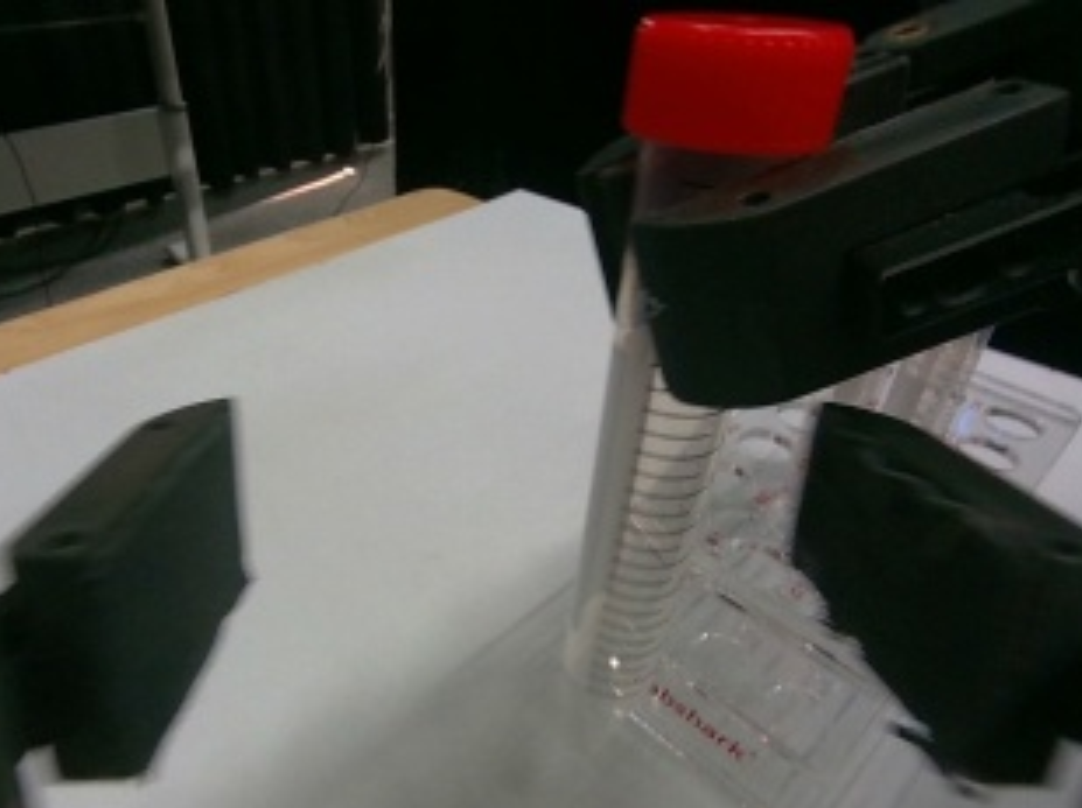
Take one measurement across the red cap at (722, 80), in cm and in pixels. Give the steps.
Physical span ≈ 2.1 cm
Edges: (632, 71), (841, 94)
Apparent span = sqrt((841 - 632)^2 + (94 - 71)^2) = 210 px
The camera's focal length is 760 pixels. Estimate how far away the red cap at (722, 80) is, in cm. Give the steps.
Distance = focal length * physical span / apparent span = 760 * 2.1 / 210 = 7.6 cm
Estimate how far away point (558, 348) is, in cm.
41.9
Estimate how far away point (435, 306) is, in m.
0.457
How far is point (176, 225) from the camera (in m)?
2.100
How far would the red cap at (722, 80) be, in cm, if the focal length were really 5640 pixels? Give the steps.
Distance = focal length * physical span / apparent span = 5640 * 2.1 / 210 = 56.4 cm
